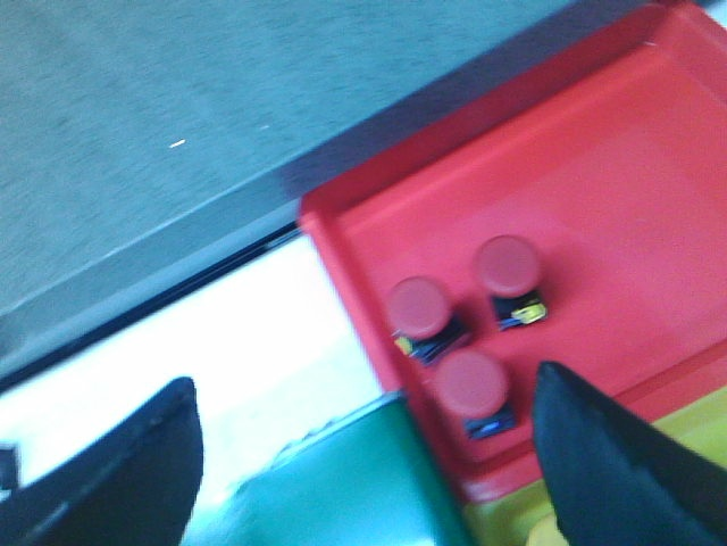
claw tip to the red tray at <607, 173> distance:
342 mm
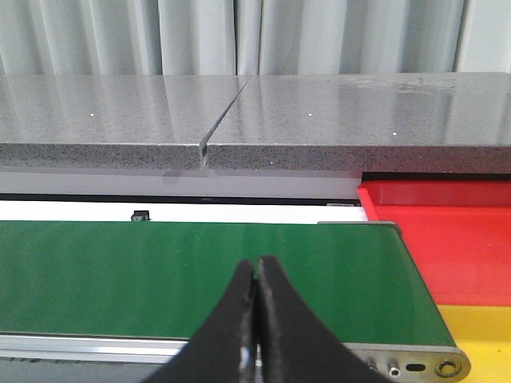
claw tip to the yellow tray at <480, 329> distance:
297 mm
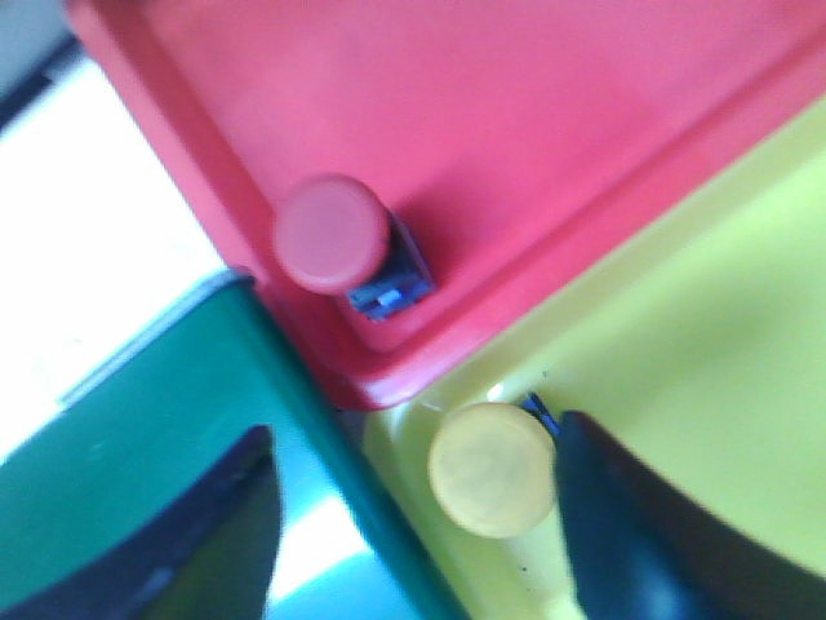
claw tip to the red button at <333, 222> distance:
103 mm
